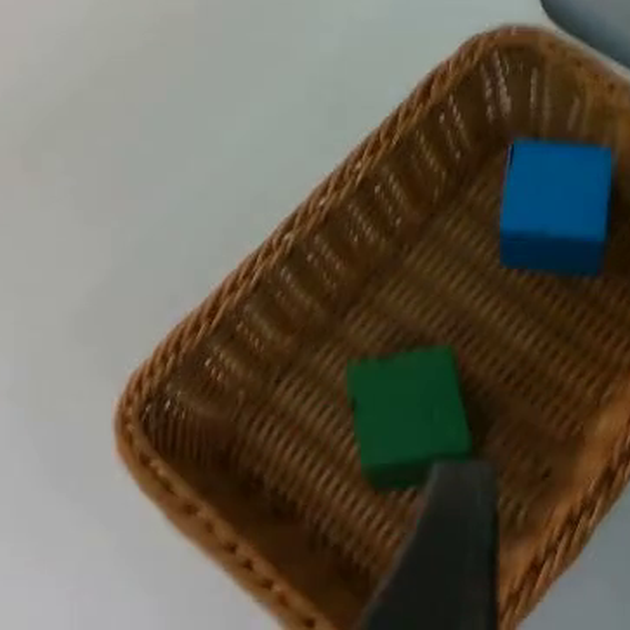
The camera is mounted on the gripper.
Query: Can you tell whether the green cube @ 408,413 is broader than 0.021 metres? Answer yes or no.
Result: yes
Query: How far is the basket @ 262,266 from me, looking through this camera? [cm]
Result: 48.9
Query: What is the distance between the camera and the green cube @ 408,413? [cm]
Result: 45.9
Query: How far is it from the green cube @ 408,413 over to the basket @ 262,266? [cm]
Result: 9.8
